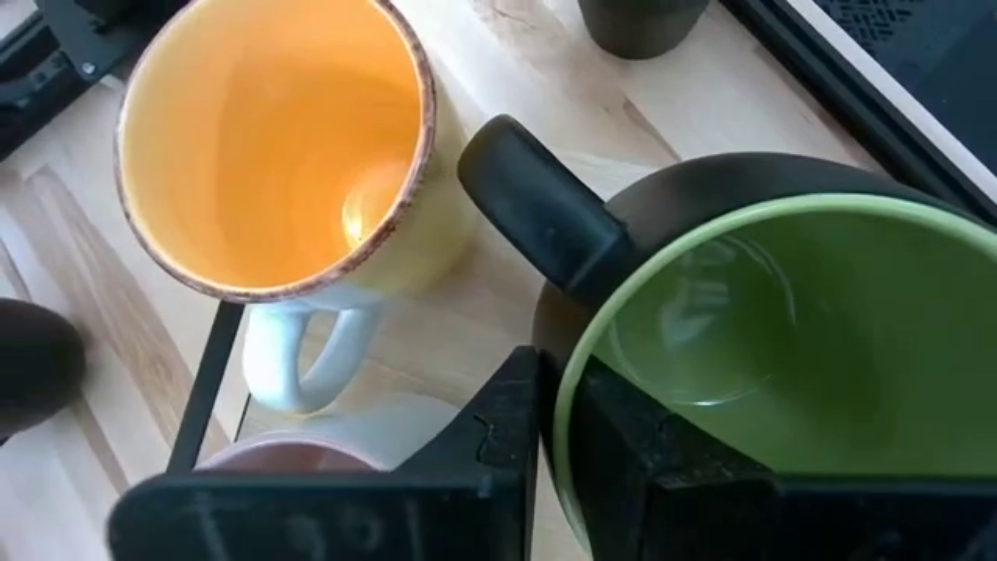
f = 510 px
Would moving the dark green mug located at <748, 359> rightward in the camera view bring it horizontally closer to the handle located at <530, 211>?
[A] yes [B] no
B
If this photo were flipped top-to-bottom, which side of the handle located at <530, 211> would the dark green mug located at <748, 359> be on: right or left?
[A] right [B] left
A
A scanner reads this picture one horizontal line at a time, beginning with the bottom line. Which of the dark green mug located at <748, 359> or the handle located at <530, 211> does it reach first?
[A] the dark green mug [B] the handle
A
